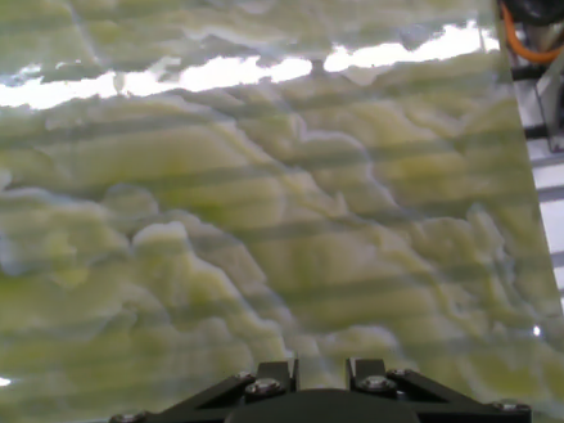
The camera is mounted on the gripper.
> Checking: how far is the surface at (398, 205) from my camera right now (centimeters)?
34.5 cm.
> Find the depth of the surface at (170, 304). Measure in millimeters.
347 mm.
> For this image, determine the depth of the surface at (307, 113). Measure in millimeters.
363 mm.
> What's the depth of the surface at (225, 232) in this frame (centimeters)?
35.2 cm.
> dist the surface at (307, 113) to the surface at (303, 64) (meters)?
0.033 m.
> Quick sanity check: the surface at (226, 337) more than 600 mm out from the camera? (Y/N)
N.
